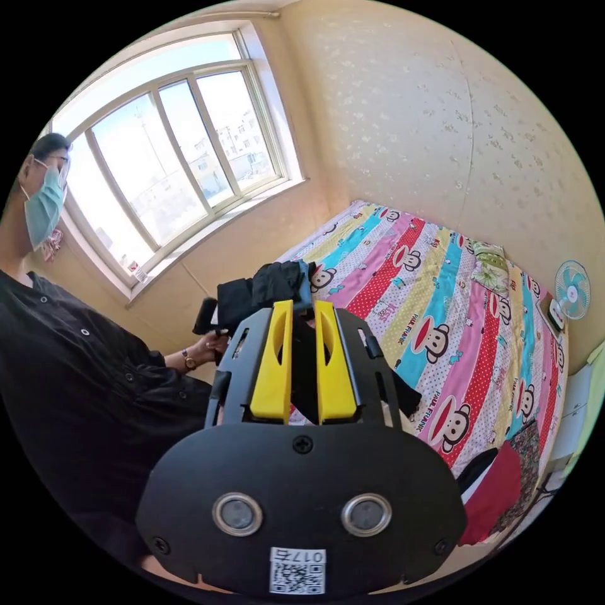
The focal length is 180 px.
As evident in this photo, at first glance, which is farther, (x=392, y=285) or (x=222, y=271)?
(x=222, y=271)

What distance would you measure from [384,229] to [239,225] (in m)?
1.17

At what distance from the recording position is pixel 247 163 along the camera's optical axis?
128.4 cm

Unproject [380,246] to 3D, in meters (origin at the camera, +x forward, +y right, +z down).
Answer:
(1.108, 0.536, -0.426)

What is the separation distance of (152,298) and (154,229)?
21.76 inches

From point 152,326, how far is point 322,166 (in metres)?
2.26

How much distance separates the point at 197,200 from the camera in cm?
115.1

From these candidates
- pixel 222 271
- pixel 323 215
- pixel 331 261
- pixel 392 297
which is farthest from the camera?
pixel 323 215

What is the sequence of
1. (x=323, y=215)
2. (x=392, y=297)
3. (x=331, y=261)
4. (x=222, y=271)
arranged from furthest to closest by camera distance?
1. (x=323, y=215)
2. (x=222, y=271)
3. (x=331, y=261)
4. (x=392, y=297)

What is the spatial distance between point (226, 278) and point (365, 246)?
119.6cm

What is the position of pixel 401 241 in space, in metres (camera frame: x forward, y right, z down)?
(1.100, 0.701, -0.478)

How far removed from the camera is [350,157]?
1.25 meters

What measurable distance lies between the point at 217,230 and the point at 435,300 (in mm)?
1554

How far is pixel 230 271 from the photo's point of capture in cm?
149.8

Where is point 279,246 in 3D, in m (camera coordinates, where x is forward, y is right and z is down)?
(1.733, -0.244, -0.632)

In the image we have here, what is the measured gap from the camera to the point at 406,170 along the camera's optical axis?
1010mm

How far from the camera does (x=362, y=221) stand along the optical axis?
1.33 m

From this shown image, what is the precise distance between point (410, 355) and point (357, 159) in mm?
1656

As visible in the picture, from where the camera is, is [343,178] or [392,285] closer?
[392,285]

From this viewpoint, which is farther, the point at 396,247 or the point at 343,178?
the point at 343,178

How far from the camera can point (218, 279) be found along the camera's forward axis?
57.23 inches

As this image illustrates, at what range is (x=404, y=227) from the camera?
3.880 ft

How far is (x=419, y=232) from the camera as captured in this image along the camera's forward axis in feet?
3.65
